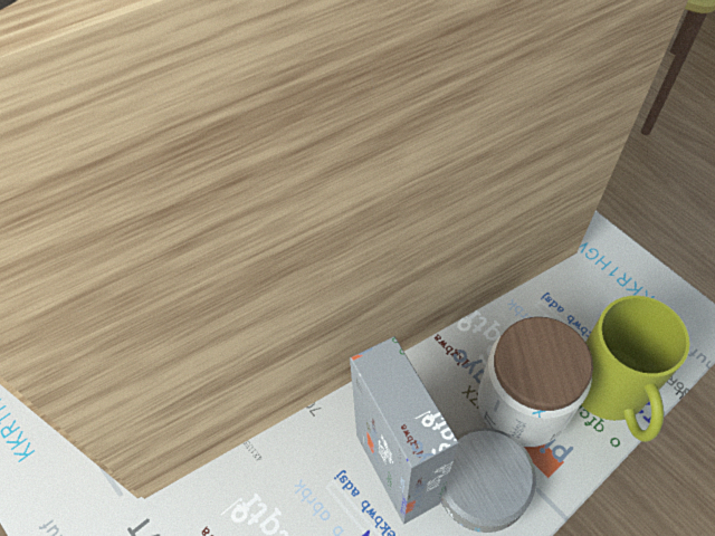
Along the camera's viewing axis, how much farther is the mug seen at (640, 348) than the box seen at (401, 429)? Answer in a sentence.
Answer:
Compared with the box seen at (401, 429), the mug seen at (640, 348) is farther from the lens by 18.7 cm.
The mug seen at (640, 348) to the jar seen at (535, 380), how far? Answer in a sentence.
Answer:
distance from the mug seen at (640, 348) to the jar seen at (535, 380) is roughly 15.8 cm
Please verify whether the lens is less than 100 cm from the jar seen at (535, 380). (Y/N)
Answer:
Y
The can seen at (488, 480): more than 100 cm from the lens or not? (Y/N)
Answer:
N
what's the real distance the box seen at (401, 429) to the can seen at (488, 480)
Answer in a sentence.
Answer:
Measured in 3D, the distance from the box seen at (401, 429) to the can seen at (488, 480) is 16.3 cm.
